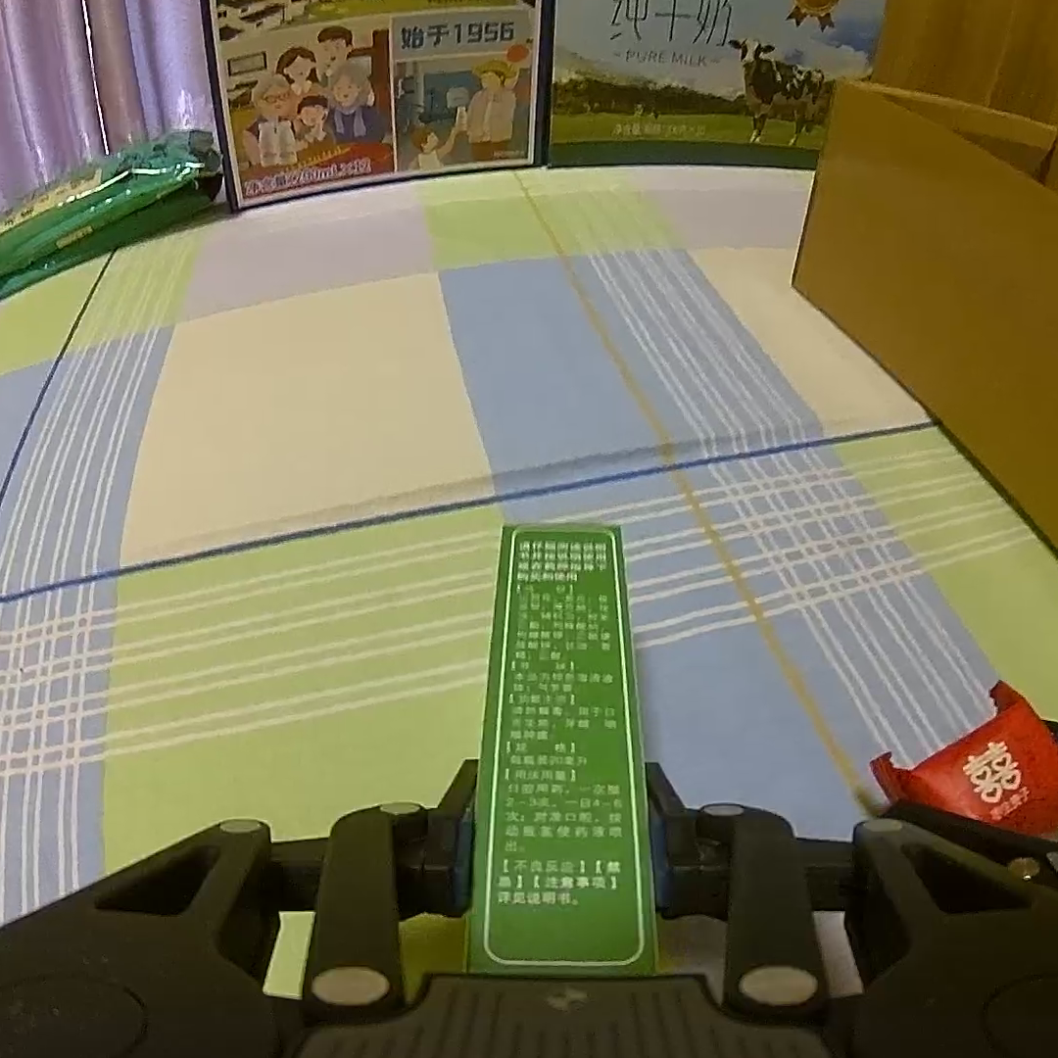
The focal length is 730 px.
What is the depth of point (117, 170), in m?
0.357
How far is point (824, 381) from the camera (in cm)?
32.6
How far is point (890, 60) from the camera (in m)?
0.565
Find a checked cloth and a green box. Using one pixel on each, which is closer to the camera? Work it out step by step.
Checked cloth: at (298, 445), depth ≈ 27.7 cm
Green box: at (564, 719), depth ≈ 13.1 cm
Depths: 13.1 < 27.7
Closer: green box
